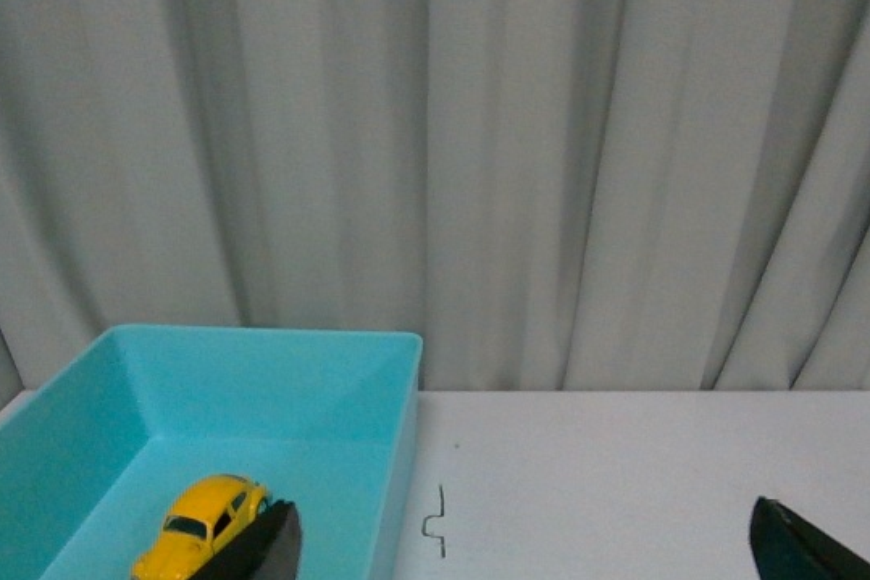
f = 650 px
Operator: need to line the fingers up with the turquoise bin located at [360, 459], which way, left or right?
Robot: left
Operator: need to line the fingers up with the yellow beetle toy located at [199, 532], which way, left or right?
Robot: left
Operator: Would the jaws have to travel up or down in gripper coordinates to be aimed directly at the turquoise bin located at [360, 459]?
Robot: down
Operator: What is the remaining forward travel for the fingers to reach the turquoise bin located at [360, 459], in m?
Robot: 0.330 meters
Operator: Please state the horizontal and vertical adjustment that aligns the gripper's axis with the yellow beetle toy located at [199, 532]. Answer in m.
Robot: left: 0.167 meters; down: 0.215 meters
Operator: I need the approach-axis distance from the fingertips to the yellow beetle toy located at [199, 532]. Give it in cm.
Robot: 21.5 centimeters
